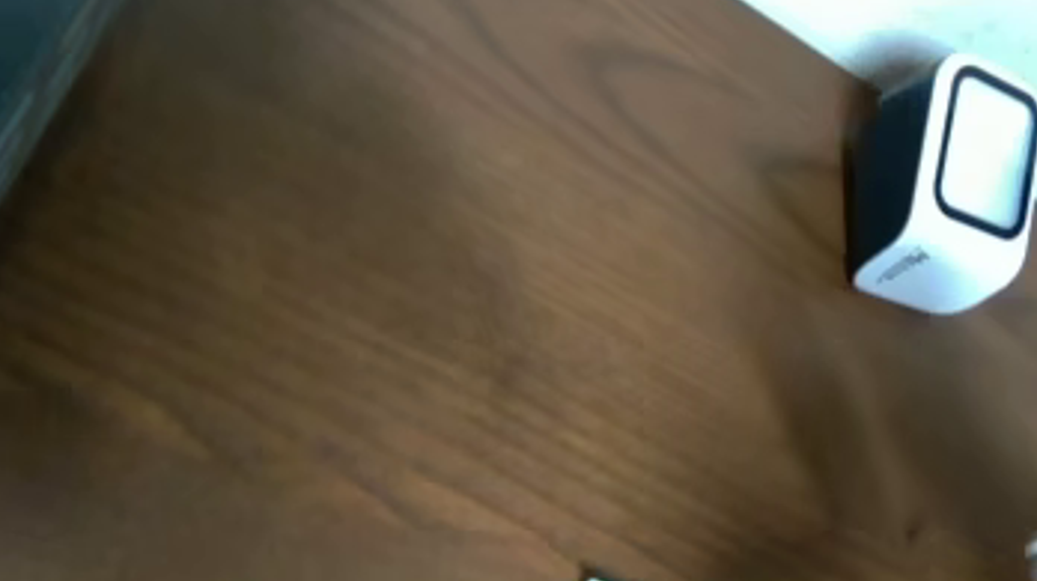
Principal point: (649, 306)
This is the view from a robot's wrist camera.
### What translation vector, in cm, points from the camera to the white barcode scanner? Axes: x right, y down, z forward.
(15.5, -7.4, 51.0)

